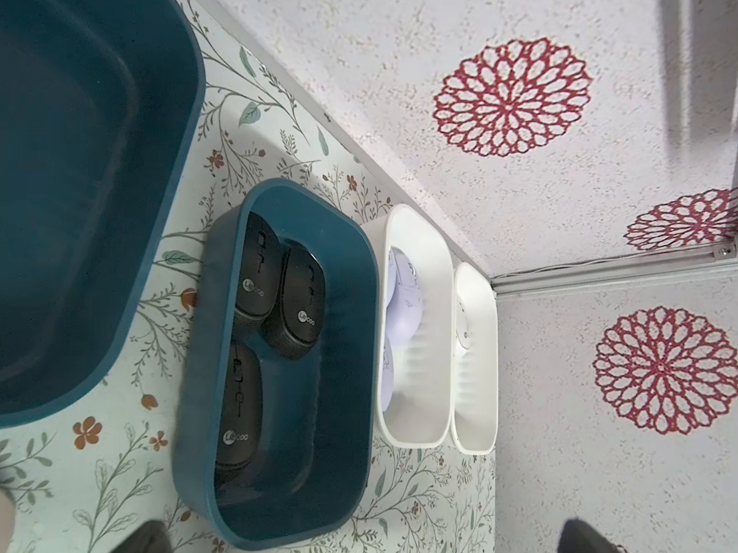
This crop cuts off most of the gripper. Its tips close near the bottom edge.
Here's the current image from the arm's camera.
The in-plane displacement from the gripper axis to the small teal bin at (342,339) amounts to 0.028m to the left and 0.120m down.
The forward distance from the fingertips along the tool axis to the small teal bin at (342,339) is 0.288m.
